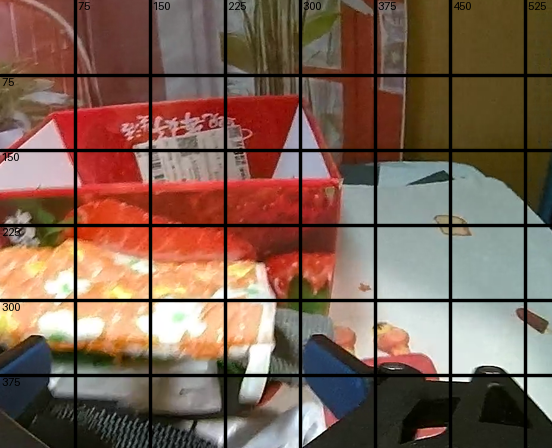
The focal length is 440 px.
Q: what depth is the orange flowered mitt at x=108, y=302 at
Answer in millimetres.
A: approximately 220 mm
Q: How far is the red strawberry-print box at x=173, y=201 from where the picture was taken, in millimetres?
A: approximately 302 mm
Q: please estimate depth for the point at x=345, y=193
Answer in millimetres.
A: approximately 572 mm
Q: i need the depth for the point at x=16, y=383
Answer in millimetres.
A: approximately 96 mm
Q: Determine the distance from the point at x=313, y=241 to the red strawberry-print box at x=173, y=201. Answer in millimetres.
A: approximately 104 mm
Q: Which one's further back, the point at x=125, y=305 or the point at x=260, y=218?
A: the point at x=260, y=218
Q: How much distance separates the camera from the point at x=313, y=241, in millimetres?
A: approximately 325 mm
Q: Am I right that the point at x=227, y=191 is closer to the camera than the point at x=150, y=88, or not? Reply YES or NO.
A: YES
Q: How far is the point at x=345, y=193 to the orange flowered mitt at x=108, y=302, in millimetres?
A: approximately 402 mm
